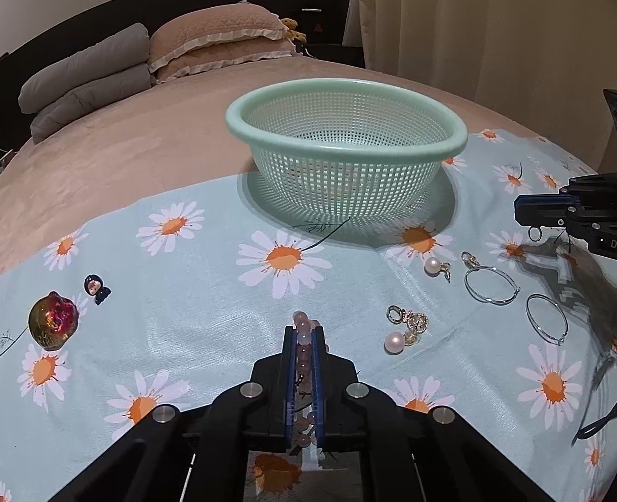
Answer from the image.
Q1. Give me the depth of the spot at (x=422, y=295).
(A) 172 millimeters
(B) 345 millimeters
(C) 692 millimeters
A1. (A) 172 millimeters

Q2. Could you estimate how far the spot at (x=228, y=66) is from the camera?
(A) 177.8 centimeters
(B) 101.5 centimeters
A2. (B) 101.5 centimeters

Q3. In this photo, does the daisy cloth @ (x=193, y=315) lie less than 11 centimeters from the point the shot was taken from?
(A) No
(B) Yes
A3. (A) No

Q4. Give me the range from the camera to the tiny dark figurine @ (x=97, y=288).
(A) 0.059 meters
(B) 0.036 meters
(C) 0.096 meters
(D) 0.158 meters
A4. (D) 0.158 meters

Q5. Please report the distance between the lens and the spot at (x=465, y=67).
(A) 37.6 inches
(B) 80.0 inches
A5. (A) 37.6 inches

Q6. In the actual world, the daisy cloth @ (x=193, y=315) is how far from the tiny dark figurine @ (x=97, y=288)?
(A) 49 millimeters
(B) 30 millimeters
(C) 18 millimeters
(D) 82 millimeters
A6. (D) 82 millimeters

